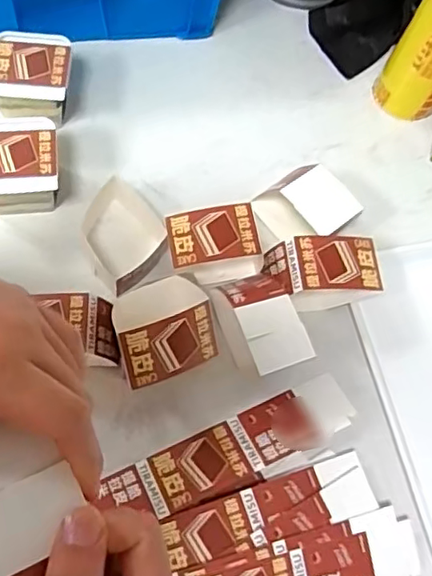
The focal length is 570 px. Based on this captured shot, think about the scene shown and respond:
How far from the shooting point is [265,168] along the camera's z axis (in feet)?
2.412

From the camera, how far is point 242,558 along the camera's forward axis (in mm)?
565

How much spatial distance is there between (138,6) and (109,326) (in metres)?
0.422

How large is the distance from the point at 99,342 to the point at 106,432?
100mm

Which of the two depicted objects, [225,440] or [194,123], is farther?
[194,123]

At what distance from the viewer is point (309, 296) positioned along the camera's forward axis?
0.685 m

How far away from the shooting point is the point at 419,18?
2.155ft

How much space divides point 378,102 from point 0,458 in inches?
27.22

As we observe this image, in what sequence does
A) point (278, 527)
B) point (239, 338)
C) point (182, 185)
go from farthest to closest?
point (182, 185)
point (239, 338)
point (278, 527)

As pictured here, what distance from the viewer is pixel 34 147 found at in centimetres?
60.9

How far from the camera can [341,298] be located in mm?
675

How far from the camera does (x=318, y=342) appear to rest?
0.679 m

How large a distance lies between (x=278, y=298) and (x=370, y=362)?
14.1 cm

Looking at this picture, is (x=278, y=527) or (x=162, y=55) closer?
(x=278, y=527)

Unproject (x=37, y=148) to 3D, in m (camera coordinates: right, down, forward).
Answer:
(-0.200, -0.156, 0.608)

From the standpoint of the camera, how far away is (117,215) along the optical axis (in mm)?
681

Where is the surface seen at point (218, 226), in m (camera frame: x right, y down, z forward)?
(0.000, -0.067, 0.610)

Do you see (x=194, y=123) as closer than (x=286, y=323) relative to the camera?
No

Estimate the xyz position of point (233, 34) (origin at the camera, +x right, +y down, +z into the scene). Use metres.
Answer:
(0.021, -0.361, 0.798)

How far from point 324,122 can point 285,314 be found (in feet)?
1.046

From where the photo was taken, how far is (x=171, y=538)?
56.6 cm

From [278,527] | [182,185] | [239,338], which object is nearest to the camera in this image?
[278,527]

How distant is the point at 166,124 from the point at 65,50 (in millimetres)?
159
